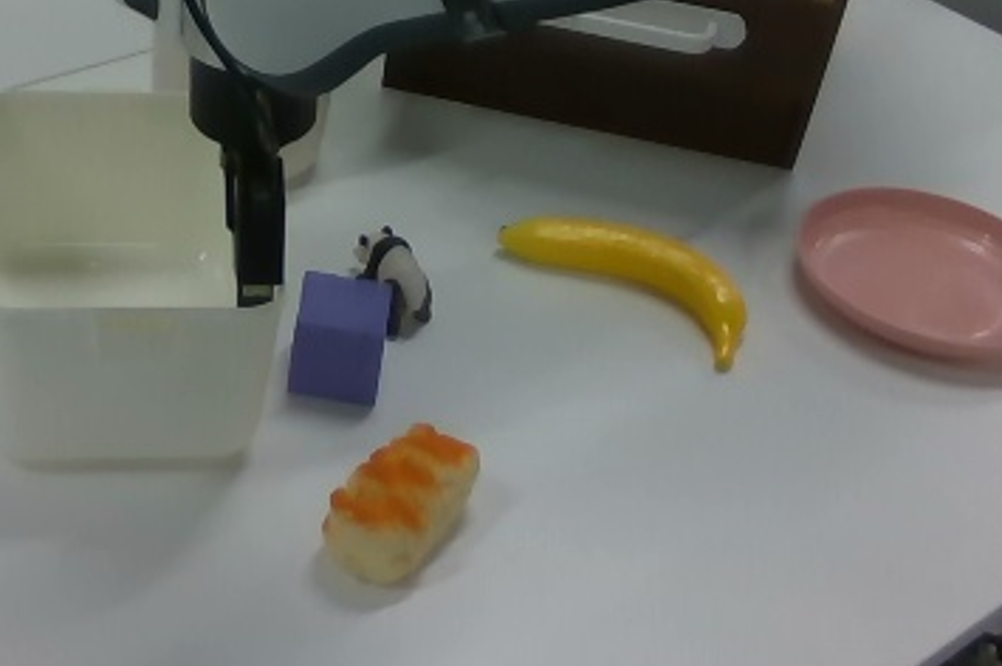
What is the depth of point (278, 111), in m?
0.96
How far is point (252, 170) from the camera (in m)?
0.98
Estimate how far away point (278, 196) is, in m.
0.96
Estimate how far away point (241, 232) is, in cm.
96.1
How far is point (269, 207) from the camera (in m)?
0.96
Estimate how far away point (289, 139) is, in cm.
97.2
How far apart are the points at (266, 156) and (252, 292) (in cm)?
8.6
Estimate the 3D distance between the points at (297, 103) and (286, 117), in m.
0.01
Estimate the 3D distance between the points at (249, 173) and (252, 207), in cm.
3.2
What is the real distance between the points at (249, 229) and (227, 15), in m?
0.20
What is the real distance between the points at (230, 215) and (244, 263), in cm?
3.8
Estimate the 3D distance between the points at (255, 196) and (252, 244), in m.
0.03
